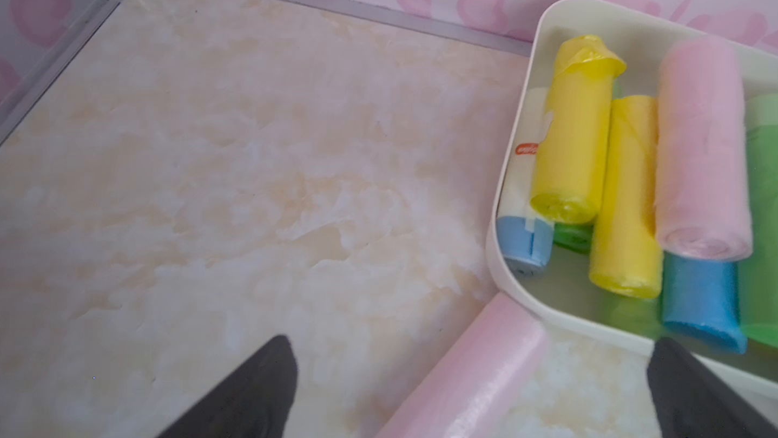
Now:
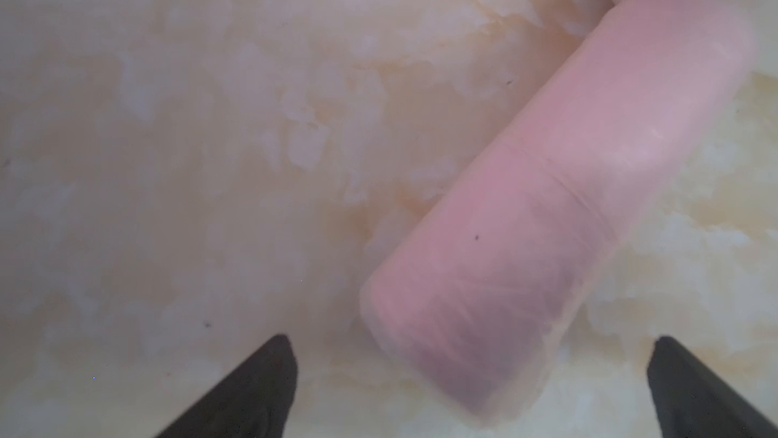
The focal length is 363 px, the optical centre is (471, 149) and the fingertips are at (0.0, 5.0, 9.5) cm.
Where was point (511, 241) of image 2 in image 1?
out of view
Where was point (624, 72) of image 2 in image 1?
[483, 351]
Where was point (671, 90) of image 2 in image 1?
[503, 361]
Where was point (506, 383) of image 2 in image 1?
out of view
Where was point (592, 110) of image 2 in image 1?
[467, 372]
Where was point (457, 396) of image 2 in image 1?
out of view
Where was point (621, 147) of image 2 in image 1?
[478, 394]
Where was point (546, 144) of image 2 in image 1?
[444, 391]
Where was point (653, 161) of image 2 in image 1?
[495, 399]
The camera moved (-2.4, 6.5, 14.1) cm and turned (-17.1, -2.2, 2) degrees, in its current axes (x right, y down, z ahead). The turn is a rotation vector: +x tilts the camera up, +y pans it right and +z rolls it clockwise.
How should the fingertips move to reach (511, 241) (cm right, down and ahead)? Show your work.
Match in image 1: out of view, so can't triangulate
Depth ≈ 9.2 cm
Right of the camera = (x - centre x) · depth / focal length = (511 - 471) · 9.2 / 363 = 1.0 cm
Down from the camera = (y - centre y) · depth / focal length = (241 - 149) · 9.2 / 363 = 2.3 cm
Offset = (right, down, depth) - fingertips = (1.0, 2.3, 9.2) - (0.0, 5.0, 9.5) = (1.0, -2.7, -0.3) cm
If I closed now, would that point be between the fingertips? no
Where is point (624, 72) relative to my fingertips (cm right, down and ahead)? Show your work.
Match in image 1: (483, 351)
Lens distortion: small, but non-square pixels can throw off triangulation
Depth ≈ 10.4 cm
Right of the camera = (x - centre x) · depth / focal length = (624 - 471) · 10.4 / 363 = 4.4 cm
Down from the camera = (y - centre y) · depth / focal length = (72 - 149) · 10.4 / 363 = -2.2 cm
Offset = (right, down, depth) - fingertips = (4.4, -2.2, 10.4) - (0.0, 5.0, 9.5) = (4.4, -7.2, 0.9) cm
If I closed now, would that point be between the fingertips? no
